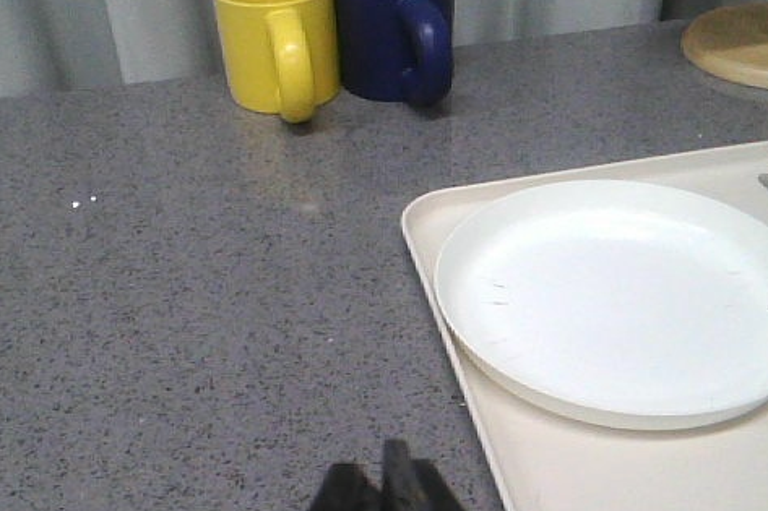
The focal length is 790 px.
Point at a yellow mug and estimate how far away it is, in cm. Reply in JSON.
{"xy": [276, 30], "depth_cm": 53.6}
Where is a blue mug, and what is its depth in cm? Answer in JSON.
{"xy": [393, 21], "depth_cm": 55.7}
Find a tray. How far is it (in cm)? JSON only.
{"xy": [609, 503], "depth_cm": 31.8}
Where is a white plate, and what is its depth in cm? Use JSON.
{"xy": [627, 304], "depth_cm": 40.5}
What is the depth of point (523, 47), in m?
0.67
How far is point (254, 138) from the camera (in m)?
0.57
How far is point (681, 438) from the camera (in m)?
0.34
